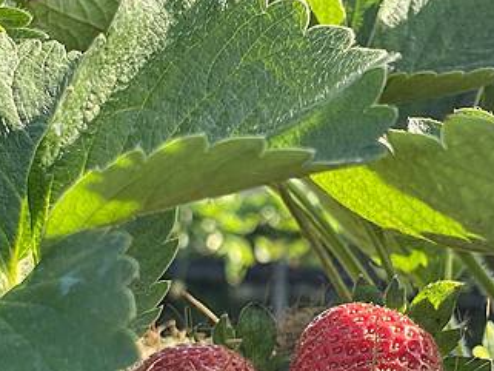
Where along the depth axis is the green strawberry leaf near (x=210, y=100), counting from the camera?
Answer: about 36.7 centimeters
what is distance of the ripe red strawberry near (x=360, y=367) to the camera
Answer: about 39.8 centimeters
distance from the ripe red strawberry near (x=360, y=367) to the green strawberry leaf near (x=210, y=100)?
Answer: about 6.8 centimeters
